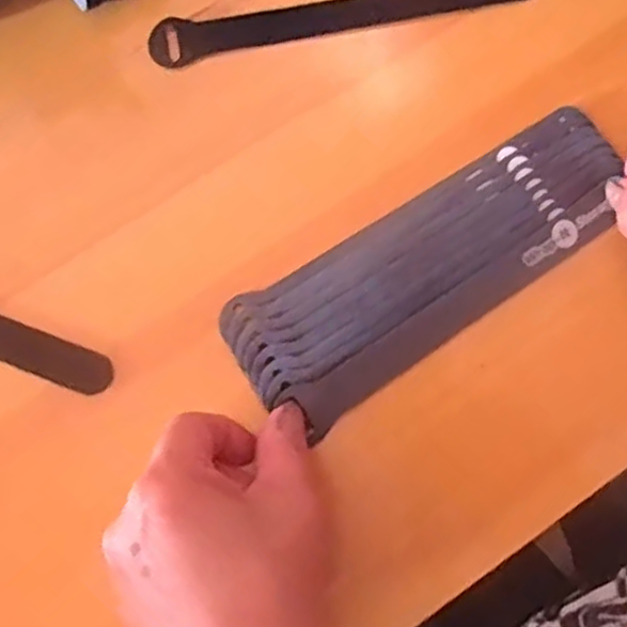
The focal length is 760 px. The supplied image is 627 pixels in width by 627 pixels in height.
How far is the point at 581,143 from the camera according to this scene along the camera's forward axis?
350 millimetres

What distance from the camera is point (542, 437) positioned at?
0.360m

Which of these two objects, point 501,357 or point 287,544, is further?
point 501,357

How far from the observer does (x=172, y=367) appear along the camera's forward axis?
14.25 inches

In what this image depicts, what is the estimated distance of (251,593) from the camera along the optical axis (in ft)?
0.881

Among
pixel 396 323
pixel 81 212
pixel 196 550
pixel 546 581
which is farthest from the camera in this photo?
pixel 546 581

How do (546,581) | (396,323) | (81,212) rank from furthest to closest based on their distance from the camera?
(546,581)
(81,212)
(396,323)

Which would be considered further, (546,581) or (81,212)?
(546,581)

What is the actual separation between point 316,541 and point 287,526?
1.3 cm

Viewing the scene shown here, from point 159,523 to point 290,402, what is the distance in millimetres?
85

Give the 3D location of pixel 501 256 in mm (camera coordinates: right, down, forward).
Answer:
(86, -26, 342)

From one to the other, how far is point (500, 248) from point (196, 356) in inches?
5.86

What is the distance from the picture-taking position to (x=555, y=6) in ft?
1.211

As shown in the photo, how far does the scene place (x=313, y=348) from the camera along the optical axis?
342mm

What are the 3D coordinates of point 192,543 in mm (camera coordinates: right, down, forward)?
(-40, 77, 275)

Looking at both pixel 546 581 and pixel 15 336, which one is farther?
pixel 546 581

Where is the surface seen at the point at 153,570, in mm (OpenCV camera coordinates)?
(-53, 86, 277)

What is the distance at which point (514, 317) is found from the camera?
0.365m

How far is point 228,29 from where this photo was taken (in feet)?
1.249

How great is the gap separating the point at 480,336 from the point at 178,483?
6.22 inches

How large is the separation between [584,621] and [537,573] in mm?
124

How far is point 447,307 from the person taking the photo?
341mm

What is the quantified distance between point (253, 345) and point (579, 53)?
0.218m
